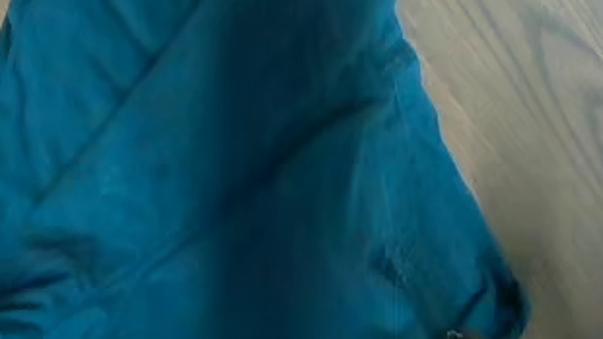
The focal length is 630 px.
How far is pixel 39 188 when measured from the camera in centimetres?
36.8

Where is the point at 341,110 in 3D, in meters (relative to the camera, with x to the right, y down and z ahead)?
(0.027, -0.043, 0.462)

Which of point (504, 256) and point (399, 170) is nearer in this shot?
point (399, 170)

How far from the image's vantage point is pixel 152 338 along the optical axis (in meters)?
0.391

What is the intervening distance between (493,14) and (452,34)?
0.155ft

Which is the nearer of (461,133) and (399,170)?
(399,170)

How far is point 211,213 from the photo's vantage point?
0.418 m

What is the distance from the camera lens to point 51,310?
1.180 ft

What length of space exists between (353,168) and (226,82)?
10.9cm

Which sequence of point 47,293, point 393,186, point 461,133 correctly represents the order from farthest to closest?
point 461,133, point 393,186, point 47,293

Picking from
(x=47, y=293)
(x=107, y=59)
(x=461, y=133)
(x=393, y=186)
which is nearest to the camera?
(x=47, y=293)

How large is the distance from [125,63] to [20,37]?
0.219 feet

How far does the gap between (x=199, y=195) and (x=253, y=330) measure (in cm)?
9.6

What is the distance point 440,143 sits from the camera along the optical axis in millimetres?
506

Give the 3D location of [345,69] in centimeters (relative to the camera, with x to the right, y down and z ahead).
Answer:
(3.0, -7.3, 46.3)

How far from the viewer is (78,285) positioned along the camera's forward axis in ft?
1.212

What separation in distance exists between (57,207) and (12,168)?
3.6 centimetres

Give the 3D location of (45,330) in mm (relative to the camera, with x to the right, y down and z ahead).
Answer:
(-151, 95, 358)

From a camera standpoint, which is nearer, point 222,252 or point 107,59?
point 107,59

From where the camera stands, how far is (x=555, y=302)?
54.3 cm

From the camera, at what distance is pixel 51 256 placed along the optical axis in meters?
0.366

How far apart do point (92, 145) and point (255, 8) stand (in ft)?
0.488

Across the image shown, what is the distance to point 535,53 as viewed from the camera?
562 millimetres
